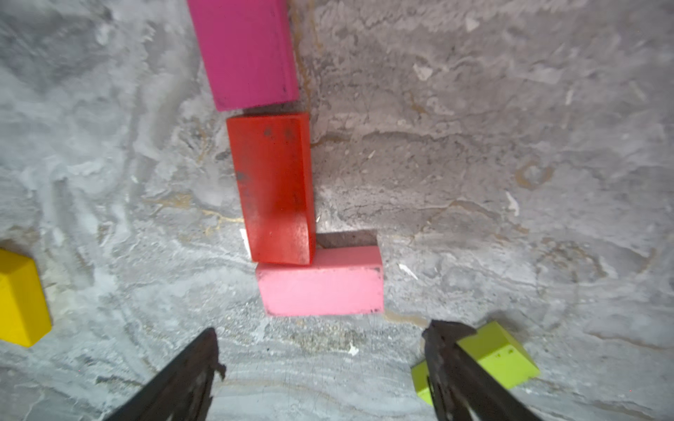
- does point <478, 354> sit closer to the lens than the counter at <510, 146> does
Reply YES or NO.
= NO.
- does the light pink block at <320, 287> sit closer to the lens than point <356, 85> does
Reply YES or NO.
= NO.
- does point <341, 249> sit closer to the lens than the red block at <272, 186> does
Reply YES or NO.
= NO.
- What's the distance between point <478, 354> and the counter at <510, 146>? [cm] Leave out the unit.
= 10
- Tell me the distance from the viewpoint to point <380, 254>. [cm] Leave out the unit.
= 11
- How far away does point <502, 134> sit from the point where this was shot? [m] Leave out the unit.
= 0.09
